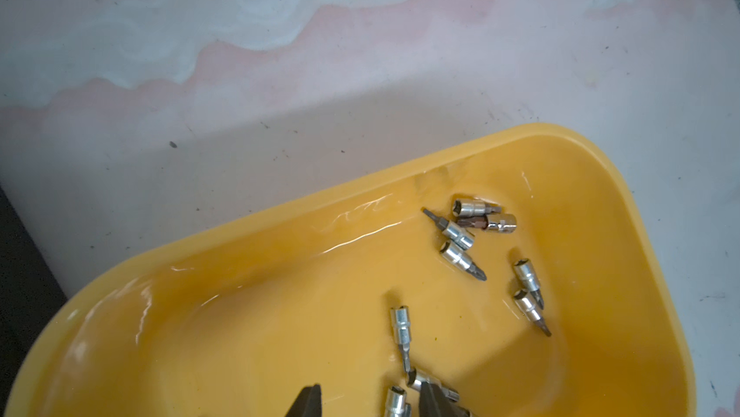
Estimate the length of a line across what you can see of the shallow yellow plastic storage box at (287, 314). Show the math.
True size ≈ 23.7 cm
Opposite edges: (57, 314), (675, 314)
Apparent size = 675 - 57 = 618 px
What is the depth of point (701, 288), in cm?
23.6
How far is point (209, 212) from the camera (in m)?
0.15
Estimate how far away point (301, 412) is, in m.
0.08
